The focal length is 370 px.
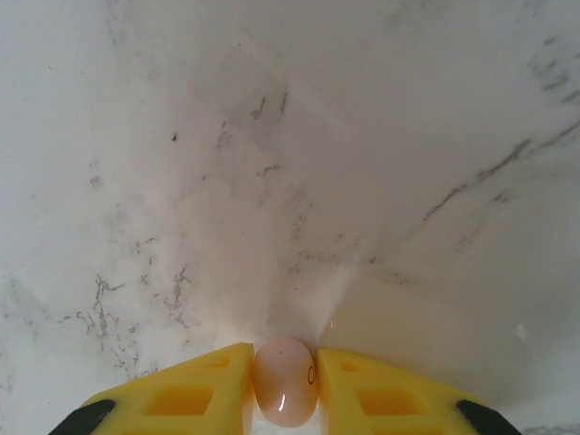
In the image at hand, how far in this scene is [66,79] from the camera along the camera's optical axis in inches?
3.29

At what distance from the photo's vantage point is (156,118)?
0.078 meters

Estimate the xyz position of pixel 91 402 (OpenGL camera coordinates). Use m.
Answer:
(-0.034, -0.032, -0.063)

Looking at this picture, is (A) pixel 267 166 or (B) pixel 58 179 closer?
(A) pixel 267 166

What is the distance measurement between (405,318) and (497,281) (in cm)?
1.9

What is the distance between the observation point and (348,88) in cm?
6.1

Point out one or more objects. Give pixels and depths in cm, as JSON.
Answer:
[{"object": "pink earbud", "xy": [285, 380], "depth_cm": 8.3}]

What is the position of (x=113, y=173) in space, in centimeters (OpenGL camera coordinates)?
(-4.3, 1.1, -9.0)

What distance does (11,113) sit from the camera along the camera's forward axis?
9.6 cm

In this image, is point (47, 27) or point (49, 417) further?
point (49, 417)

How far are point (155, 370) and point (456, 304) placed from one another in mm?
98

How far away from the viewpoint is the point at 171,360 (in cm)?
11.5

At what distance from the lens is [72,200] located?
0.331ft

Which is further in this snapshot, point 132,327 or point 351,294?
point 132,327

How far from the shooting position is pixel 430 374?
0.257 feet

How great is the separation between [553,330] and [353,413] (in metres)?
0.037

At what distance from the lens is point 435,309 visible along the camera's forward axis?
0.071 metres

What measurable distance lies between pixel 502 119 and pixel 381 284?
0.118ft
